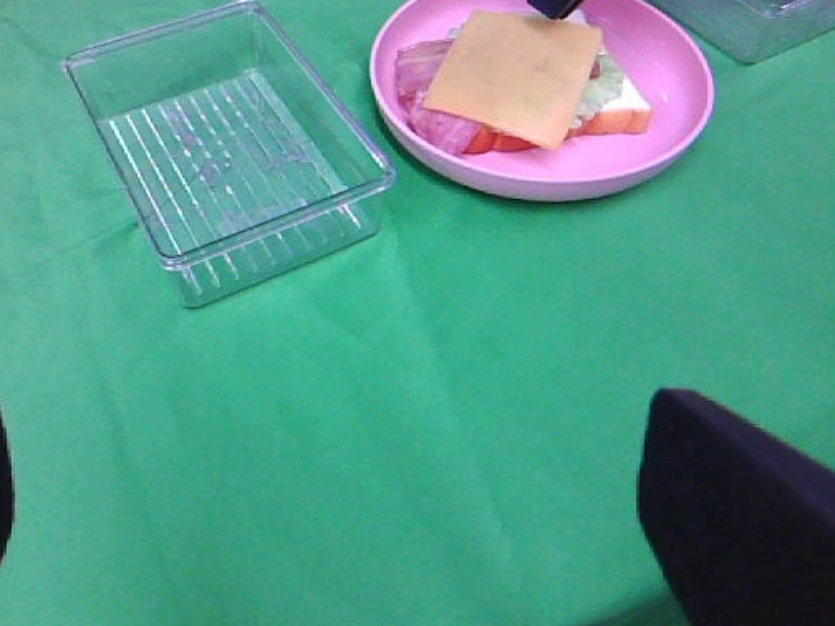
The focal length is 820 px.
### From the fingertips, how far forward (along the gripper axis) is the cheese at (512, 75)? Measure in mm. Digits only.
409

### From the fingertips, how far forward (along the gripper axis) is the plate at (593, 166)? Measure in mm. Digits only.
374

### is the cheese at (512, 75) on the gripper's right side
yes

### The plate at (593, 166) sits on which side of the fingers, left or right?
right

